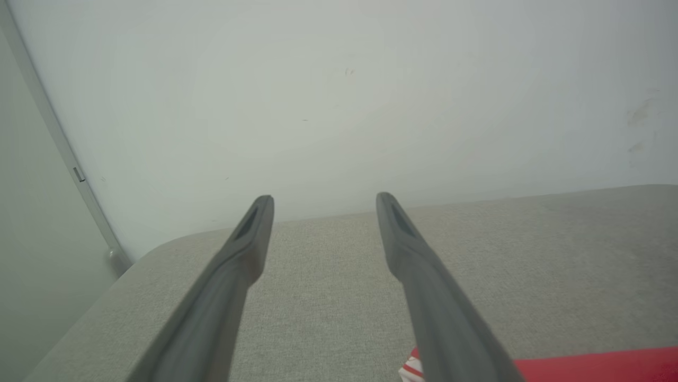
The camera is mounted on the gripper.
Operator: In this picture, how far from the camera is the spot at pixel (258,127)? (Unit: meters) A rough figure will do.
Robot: I'd say 0.60 m.
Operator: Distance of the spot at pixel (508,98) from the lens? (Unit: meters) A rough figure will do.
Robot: 0.60 m from the camera.
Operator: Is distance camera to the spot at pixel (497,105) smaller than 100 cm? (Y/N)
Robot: Y
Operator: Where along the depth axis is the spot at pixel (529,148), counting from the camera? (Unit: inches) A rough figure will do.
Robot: Close to 25 in.
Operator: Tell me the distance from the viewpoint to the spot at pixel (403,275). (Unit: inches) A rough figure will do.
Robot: Roughly 3 in from the viewpoint.
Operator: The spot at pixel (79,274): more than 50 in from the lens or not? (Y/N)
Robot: N
